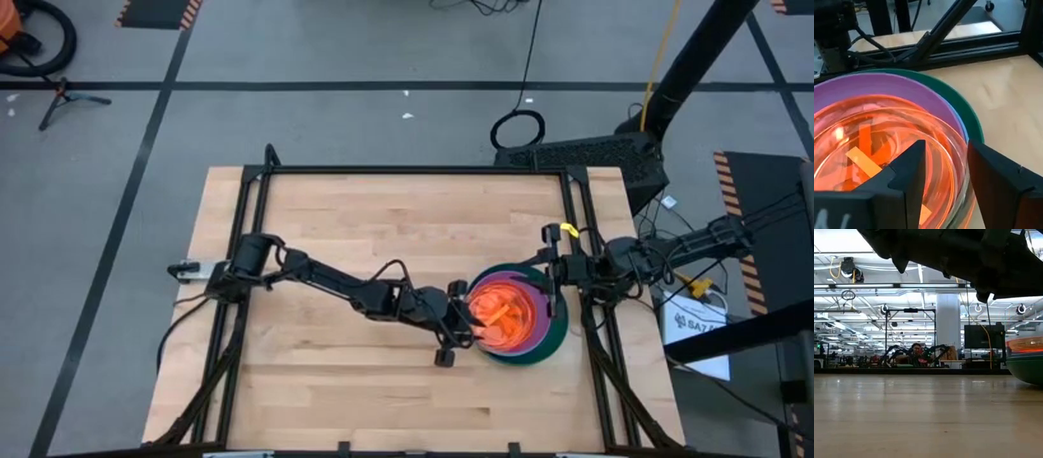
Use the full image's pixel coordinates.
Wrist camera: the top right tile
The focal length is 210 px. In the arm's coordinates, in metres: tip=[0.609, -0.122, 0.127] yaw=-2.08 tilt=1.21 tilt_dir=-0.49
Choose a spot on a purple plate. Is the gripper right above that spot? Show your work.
Purple plate: pixel (818, 95)
Spot straight below the gripper: (947, 217)
Gap right in the image ≈ -0.134 m
Gap up in the image ≈ 0.115 m
Image right, in the arm's axes = (cos(yaw), sin(yaw)) = (cos(-2.08), sin(-2.08)) = (-0.487, -0.873)
Image up, in the arm's axes = (-sin(yaw), cos(yaw)) = (0.873, -0.487)
Move = gap right · image right + gap up · image up = -0.134 · (-0.487, -0.873) + 0.115 · (0.873, -0.487) = (0.166, 0.061) m
New position = tip + move = (0.609, -0.122) + (0.166, 0.061) = (0.775, -0.061) m
Length of the move = √(0.166² + 0.061²) = 0.177 m
Lined up (within 0.02 m)? 0.177 ≥ 0.02, so no
